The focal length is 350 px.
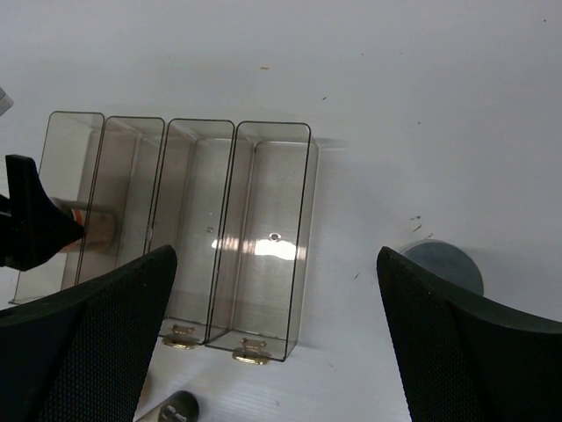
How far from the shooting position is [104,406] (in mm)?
93

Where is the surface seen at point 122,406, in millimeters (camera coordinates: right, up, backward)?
(-50, -60, -103)

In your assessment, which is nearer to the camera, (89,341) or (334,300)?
(89,341)

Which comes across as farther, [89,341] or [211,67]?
[211,67]

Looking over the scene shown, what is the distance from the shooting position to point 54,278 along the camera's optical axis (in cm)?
44.7

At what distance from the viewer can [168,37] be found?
0.459 metres

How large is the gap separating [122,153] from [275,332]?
0.298 m

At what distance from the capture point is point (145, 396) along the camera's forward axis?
0.400 meters

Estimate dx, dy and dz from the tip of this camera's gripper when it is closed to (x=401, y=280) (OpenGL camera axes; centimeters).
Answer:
(4.4, -0.5, 3.4)

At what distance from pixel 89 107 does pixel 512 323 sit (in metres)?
0.540

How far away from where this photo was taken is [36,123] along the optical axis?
0.487 metres

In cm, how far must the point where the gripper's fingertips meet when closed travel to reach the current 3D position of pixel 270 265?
24.4

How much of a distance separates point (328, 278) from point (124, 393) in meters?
0.286

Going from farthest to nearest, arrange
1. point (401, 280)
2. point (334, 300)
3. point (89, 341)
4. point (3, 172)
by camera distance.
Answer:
1. point (3, 172)
2. point (334, 300)
3. point (401, 280)
4. point (89, 341)

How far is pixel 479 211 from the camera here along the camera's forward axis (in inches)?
13.78

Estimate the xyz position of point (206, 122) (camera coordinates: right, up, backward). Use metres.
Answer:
(-0.088, 0.092, -0.369)

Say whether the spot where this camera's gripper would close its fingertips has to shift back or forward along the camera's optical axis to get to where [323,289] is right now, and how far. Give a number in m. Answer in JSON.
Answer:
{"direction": "forward", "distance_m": 0.224}

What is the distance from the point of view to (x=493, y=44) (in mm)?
369

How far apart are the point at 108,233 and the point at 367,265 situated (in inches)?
12.02

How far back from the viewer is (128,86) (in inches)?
18.16

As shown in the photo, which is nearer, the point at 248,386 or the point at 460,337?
the point at 460,337

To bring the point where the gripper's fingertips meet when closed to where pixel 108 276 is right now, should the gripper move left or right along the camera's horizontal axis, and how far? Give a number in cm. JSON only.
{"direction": "left", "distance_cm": 5.0}

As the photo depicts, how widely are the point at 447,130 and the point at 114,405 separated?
37.5 centimetres

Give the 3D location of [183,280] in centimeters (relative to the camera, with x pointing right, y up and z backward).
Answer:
(-12.4, -8.6, -40.8)

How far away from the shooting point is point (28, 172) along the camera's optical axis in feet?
0.917

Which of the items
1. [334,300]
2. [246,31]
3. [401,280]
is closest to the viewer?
[401,280]

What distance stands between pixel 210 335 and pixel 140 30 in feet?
1.355
